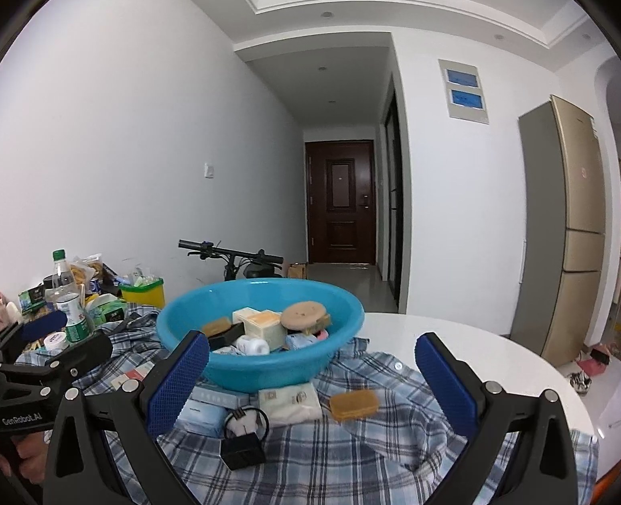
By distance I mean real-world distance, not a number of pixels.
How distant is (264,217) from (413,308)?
63.58 inches

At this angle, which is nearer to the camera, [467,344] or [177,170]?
[467,344]

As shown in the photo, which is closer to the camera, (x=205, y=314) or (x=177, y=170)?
(x=205, y=314)

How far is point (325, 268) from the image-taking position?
13.483 feet

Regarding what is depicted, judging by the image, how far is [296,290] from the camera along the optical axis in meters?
0.535

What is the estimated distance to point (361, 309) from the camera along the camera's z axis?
0.374 metres

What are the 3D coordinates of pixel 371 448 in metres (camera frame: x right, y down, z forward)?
(0.065, 0.208, 0.196)

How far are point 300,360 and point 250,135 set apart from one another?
2.157m

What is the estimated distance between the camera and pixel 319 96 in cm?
270.8

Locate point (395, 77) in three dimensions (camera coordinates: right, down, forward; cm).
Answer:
(65.0, -135.3, 147.0)

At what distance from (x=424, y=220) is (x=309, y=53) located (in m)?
1.745

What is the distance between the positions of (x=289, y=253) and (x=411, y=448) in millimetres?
3160

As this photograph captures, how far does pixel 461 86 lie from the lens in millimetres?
1199

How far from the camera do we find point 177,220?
1.162 metres

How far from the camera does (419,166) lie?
140.7 centimetres

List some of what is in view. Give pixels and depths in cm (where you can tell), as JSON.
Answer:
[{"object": "blue basin", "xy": [270, 370]}, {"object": "brown soap bar", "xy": [354, 403], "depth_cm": 26.5}, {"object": "white packet", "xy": [290, 399], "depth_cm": 26.3}, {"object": "black charger", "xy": [243, 449], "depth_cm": 17.6}, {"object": "blue checked shirt", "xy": [351, 467], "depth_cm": 17.7}, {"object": "white round table", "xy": [491, 355], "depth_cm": 34.3}]

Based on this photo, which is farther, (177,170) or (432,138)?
(432,138)

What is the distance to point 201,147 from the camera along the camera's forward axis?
131.6 cm
